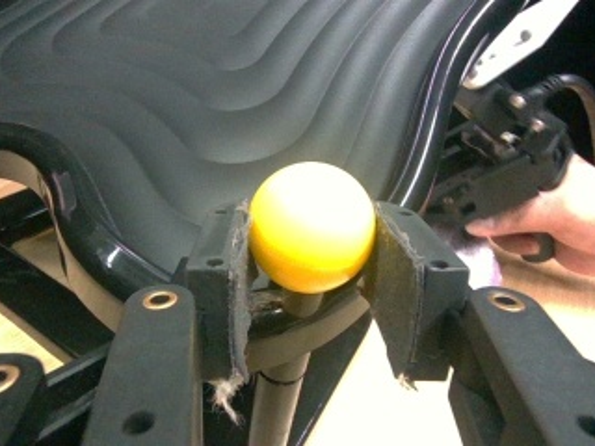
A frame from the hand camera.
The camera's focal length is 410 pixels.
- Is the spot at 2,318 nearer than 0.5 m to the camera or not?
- Yes
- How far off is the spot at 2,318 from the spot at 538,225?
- My estimate is 32.6 cm.
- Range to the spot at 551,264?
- Roughly 34.4 cm from the viewpoint.
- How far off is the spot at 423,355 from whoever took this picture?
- Approximately 7.4 cm.
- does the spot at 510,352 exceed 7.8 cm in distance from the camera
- No
